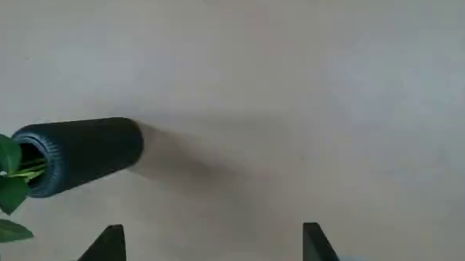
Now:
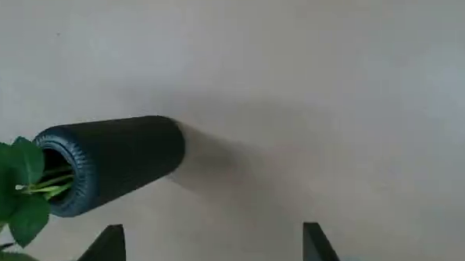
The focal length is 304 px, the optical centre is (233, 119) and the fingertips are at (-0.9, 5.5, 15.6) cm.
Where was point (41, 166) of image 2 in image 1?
[19, 156]
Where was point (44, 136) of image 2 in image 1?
[20, 133]
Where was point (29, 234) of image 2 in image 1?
[12, 205]
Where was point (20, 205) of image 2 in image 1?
[4, 184]
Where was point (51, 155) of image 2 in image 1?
[27, 148]
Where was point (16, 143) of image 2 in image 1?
out of view
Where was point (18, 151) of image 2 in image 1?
out of view
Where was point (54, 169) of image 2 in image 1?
[30, 161]
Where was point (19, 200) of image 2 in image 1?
[2, 180]
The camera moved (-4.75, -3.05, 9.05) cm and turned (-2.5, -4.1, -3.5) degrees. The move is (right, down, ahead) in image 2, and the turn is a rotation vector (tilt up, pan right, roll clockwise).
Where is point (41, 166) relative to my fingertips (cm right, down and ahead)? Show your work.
Same point in image 1: (19, 156)
Lens distortion: small
With the camera's turn undone = (19, 156) rotated by (2.5, 4.1, 3.5) degrees = (49, 129)
Shift in y = 129 - 166 = -37 px
Pixels from centre = 129 - 119 = 10 px
Depth = (focal length × move down - pixels from centre × move ahead) / shift = (304 × (-3.05) - 10 × 9.05) / (-37) = (-927.2 - 90.5) / (-37) = -1017.7 / (-37) = 27.5 cm
Right of the camera ≈ -17.5 cm
Down from the camera ≈ 4.3 cm
Offset = (right, down, depth) - fingertips = (-17.5, 4.3, 27.5) - (-0.9, 5.5, 15.6) = (-16.6, -1.2, 11.9) cm
Between the fingers? no
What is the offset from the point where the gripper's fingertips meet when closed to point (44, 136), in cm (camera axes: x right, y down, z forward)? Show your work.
Same point in image 1: (20, 133)
Lens distortion: small
With the camera's turn undone = (20, 133) rotated by (2.5, 4.1, 3.5) degrees = (51, 108)
Shift in y = 108 - 136 = -28 px
Pixels from centre = 108 - 119 = -11 px
Depth = (focal length × move down - pixels from centre × move ahead) / shift = (304 × (-3.05) - (-11) × 9.05) / (-28) = (-927.2 - (-99.55)) / (-28) = -827.65 / (-28) = 29.6 cm
Right of the camera ≈ -18.6 cm
Down from the camera ≈ 1.7 cm
Offset = (right, down, depth) - fingertips = (-18.6, 1.7, 29.6) - (-0.9, 5.5, 15.6) = (-17.7, -3.8, 14.0) cm
Between the fingers? no
